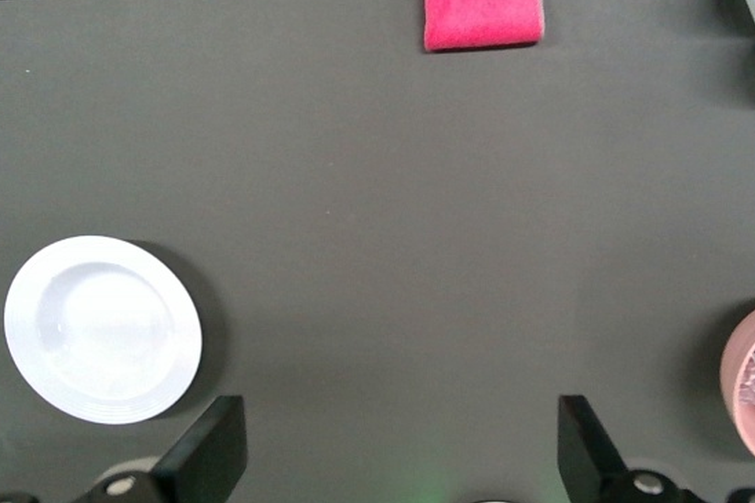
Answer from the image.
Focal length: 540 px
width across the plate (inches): 8.9
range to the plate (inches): 24.2
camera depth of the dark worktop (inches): 23.1
